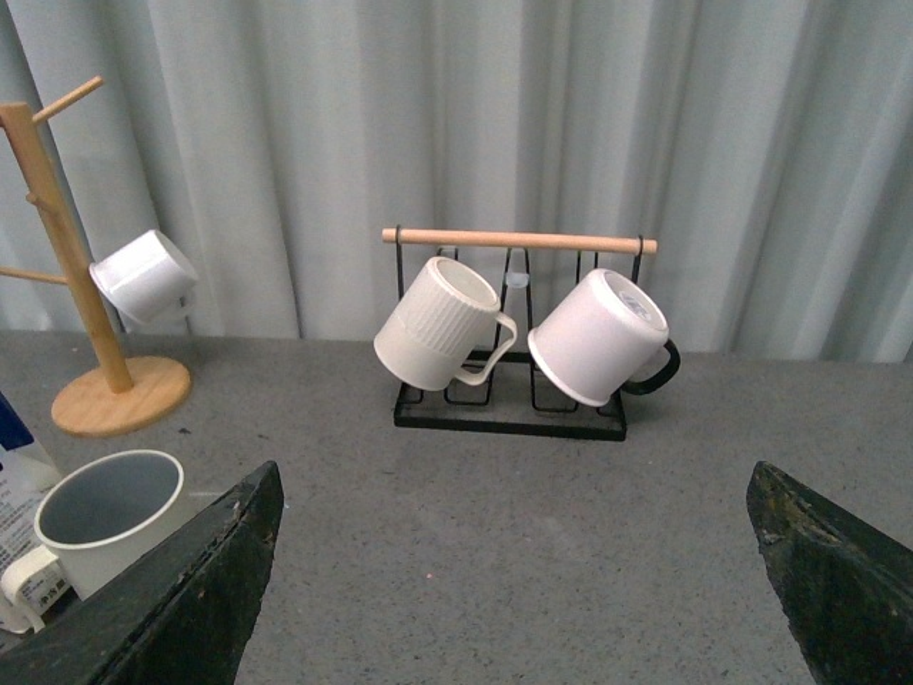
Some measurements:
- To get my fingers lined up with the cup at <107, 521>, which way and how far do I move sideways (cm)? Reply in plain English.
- Centering the tool tip on the cup at <107, 521> calls for a sideways translation of 24.4 centimetres left.
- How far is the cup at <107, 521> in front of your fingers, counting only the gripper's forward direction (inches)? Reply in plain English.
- The remaining forward travel before the fingers are even with the cup at <107, 521> is 7.6 inches.
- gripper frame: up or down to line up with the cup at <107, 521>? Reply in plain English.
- In gripper coordinates, the vertical direction toward the cup at <107, 521> is down.
